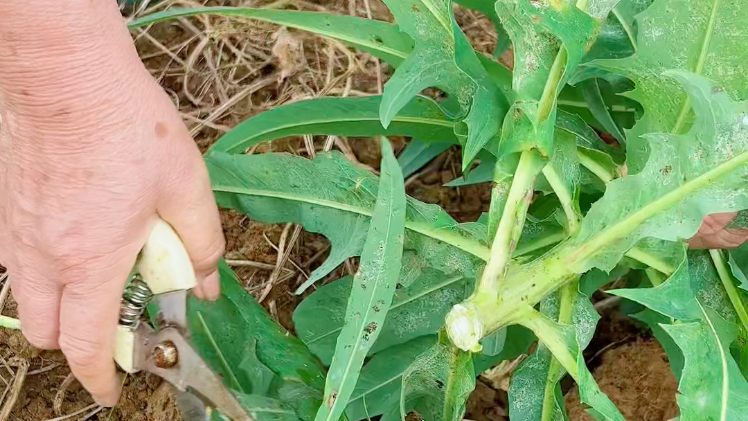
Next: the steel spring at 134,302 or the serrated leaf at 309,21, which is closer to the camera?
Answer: steel spring
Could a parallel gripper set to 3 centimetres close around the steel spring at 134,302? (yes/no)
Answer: yes
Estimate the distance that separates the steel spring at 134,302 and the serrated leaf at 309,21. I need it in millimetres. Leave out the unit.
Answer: 188
